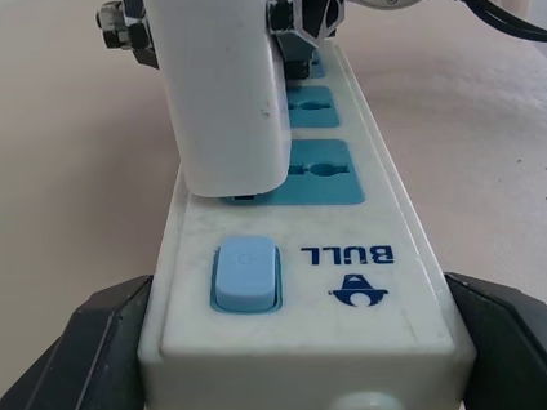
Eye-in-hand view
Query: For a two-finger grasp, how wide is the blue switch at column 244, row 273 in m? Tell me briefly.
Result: In reality, the blue switch at column 244, row 273 is 0.012m wide.
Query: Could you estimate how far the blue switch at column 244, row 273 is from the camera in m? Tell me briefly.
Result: The blue switch at column 244, row 273 is at a depth of 0.093m.
